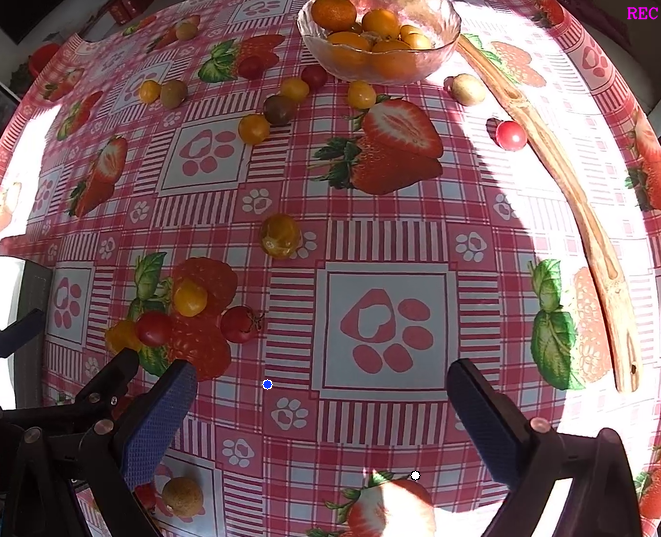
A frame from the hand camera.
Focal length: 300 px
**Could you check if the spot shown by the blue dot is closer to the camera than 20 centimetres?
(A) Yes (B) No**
A

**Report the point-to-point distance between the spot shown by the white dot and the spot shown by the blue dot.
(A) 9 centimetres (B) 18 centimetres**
A

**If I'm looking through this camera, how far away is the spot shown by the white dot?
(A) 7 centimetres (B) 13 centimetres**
B

